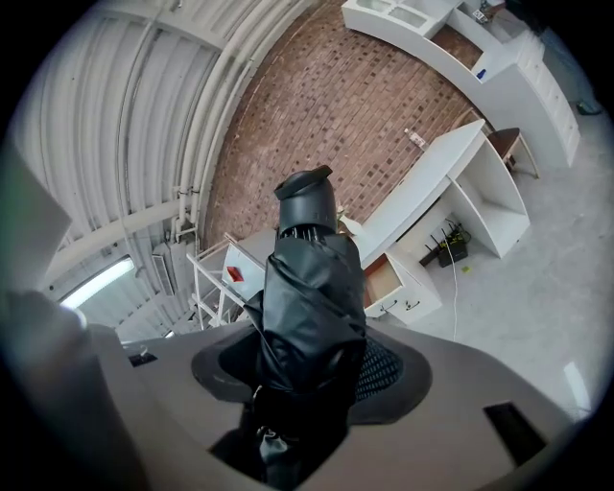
extra depth of the spot at pixel (300, 170) over the spot at pixel (346, 288):
114.0 centimetres
the spot at pixel (201, 334) depth from viewpoint:
6.3 centimetres
depth to the folded black umbrella seen at (309, 288):
8.5 centimetres
